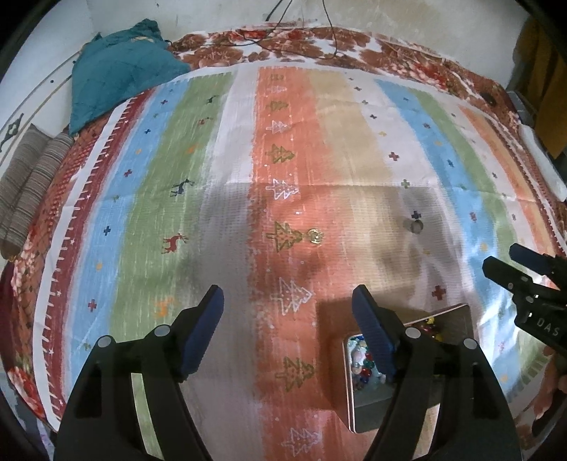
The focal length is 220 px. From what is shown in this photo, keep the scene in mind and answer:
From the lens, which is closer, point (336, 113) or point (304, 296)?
point (304, 296)

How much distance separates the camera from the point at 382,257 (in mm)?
244

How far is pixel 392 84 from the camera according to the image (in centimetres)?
45.7

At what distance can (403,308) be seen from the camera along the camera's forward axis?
8.48 inches

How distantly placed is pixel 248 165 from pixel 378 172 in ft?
0.632

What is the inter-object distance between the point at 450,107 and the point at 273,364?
79.1 cm

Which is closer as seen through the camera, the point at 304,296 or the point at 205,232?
the point at 304,296

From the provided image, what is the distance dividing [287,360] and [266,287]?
7.8cm

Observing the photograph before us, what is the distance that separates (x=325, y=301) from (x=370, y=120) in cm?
34.3

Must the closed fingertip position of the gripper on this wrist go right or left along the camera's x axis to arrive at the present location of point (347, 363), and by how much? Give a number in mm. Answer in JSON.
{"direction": "right", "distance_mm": 45}

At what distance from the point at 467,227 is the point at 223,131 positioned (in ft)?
1.426

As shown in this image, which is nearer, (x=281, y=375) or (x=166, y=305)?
(x=281, y=375)

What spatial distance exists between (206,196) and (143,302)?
156 mm

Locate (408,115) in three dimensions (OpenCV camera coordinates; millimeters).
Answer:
(271, -266, 383)

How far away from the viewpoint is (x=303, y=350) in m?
0.193

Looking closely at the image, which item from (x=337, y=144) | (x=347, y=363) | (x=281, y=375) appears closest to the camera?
(x=347, y=363)

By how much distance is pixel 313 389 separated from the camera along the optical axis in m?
0.175

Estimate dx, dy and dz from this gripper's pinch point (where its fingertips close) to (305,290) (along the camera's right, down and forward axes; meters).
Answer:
(0.019, 0.024, 0.090)

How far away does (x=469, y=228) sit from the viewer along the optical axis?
0.864 feet

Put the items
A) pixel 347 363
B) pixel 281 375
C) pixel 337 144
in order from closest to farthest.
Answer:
pixel 347 363, pixel 281 375, pixel 337 144

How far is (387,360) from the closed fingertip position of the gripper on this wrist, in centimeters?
7.5

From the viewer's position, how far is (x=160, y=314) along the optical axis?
0.200 metres

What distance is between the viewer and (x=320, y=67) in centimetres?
45.7

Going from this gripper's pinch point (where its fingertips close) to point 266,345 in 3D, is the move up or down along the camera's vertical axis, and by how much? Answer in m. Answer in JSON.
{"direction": "down", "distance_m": 0.073}

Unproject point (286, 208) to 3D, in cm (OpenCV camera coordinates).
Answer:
(-0.1, -3.1, 26.4)

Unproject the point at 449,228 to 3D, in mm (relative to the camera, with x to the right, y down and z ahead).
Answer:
(243, -8, 261)

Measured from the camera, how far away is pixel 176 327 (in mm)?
78
